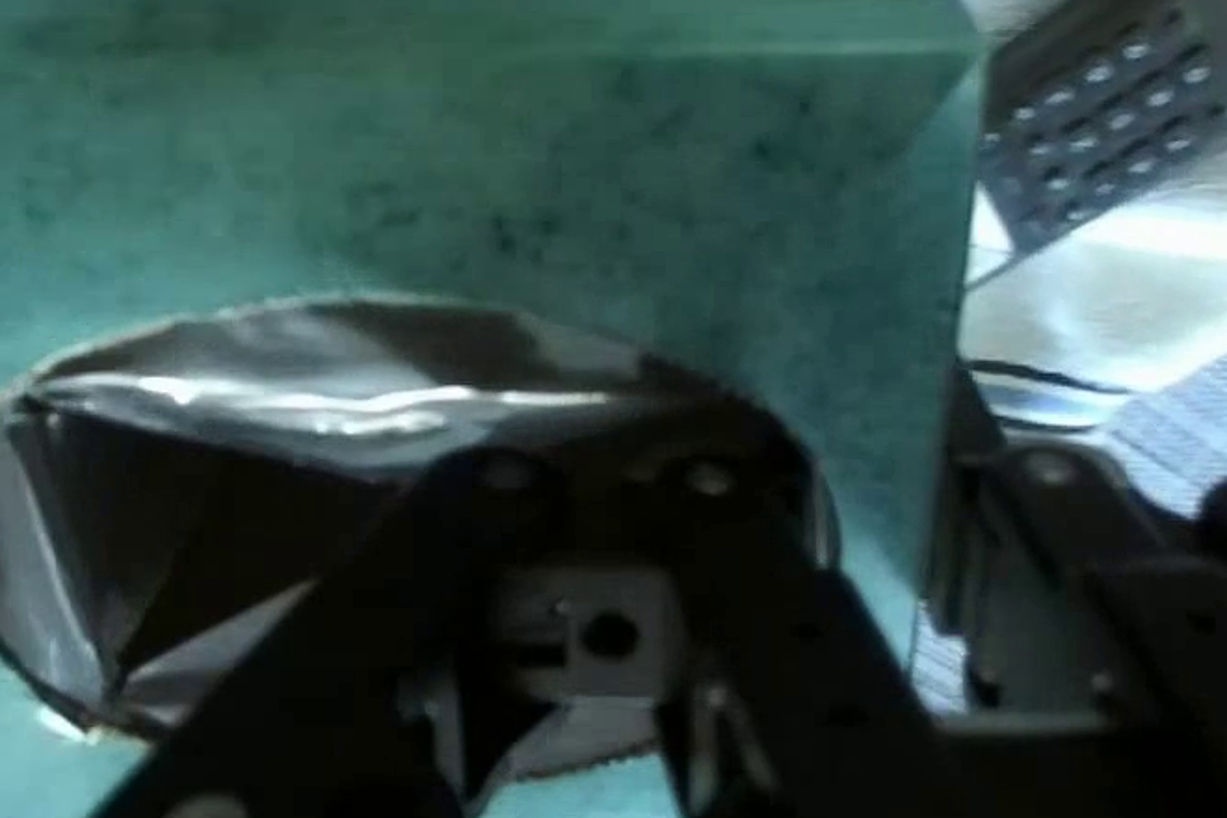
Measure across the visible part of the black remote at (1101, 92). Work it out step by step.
Physical size ≈ 4.6 cm
Edges: (1056, 10), (1152, 184)
Size in pixels = √((1152 - 1056)² + (184 - 10)²) = 199 px
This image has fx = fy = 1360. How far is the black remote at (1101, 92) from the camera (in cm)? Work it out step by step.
Depth = focal length · physical size / size in pixels = 1360 · 4.6 / 199 = 31.4 cm
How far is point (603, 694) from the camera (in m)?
0.108
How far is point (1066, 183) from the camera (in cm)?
31.0
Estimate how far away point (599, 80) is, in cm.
10.8
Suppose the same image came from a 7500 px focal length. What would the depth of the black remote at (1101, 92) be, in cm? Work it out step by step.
Depth = focal length · physical size / size in pixels = 7500 · 4.6 / 199 = 173.4 cm
